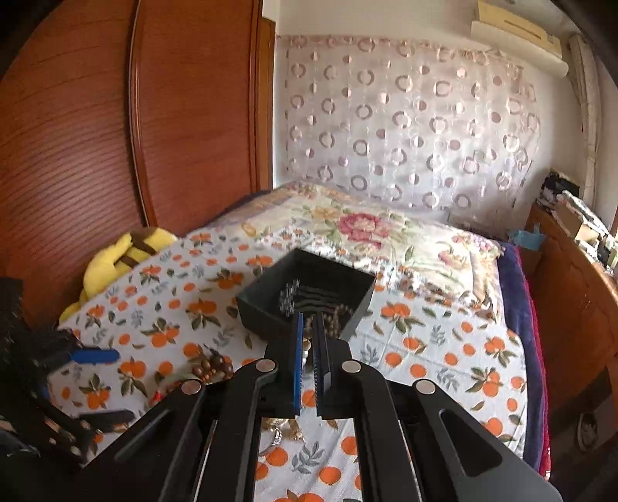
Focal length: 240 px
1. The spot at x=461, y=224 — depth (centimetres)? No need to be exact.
It's about 174 centimetres away.
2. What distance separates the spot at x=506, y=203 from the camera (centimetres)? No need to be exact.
Depth: 142 centimetres.
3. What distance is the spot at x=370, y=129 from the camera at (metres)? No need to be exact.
I'd estimate 1.73 metres.
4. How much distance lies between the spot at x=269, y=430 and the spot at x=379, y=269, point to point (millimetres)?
Approximately 729 millimetres.
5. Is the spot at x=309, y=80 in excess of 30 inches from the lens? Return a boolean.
True
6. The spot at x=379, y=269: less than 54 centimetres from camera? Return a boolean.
False
